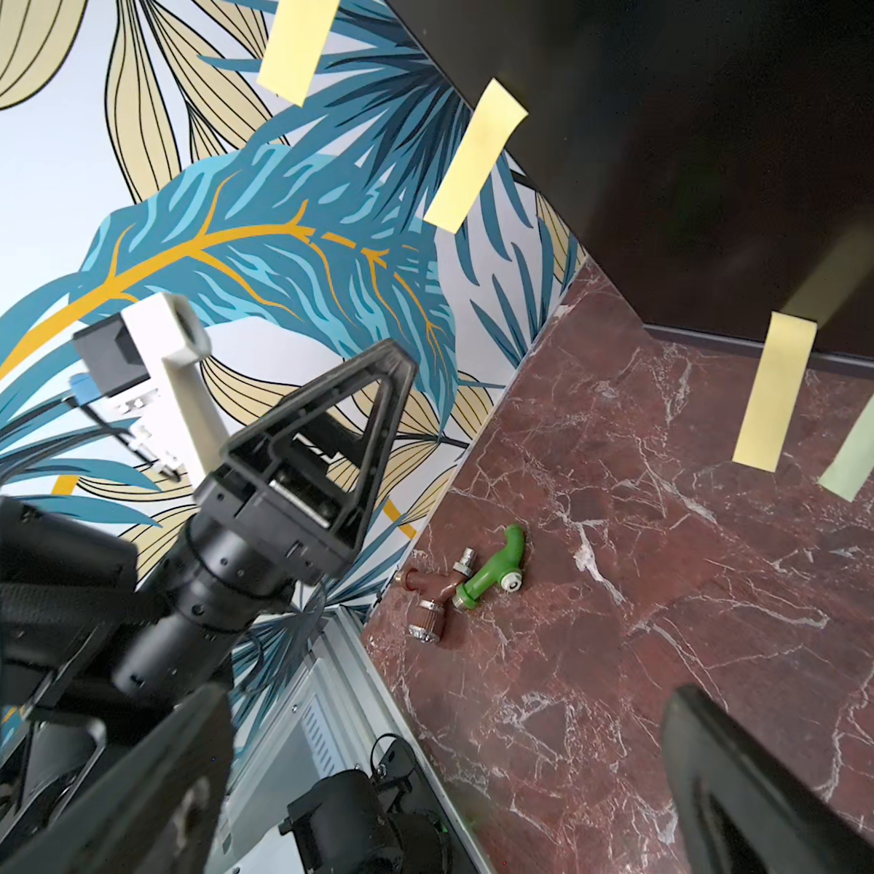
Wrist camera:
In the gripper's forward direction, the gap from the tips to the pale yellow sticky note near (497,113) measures 18.3 centimetres.
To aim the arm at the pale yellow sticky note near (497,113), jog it 2.1 centimetres right and 10.7 centimetres up.
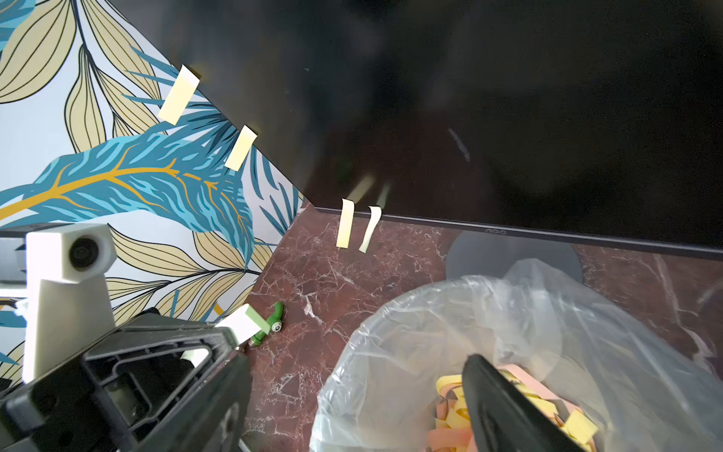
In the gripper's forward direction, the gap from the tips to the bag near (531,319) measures 6.5 centimetres.
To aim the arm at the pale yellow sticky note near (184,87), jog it 20.1 centimetres left and 8.7 centimetres up.
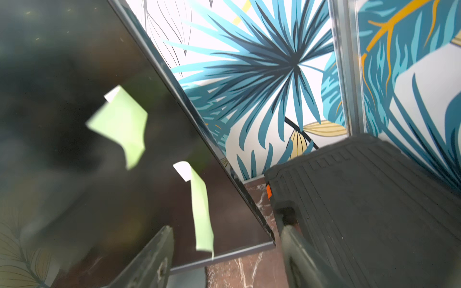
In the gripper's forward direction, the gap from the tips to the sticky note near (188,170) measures 4.7 centimetres.
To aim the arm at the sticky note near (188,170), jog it 3.3 centimetres left and 0.8 centimetres up.
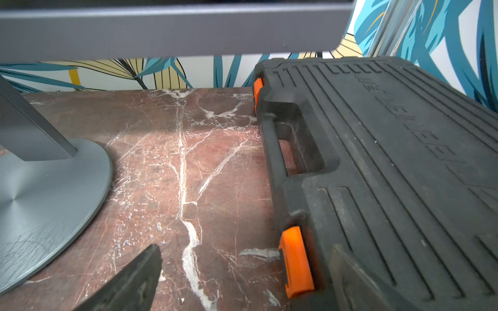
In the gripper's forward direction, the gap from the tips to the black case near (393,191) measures 4.7 centimetres.
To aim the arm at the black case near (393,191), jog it 11.5 centimetres right and 0.2 centimetres up.
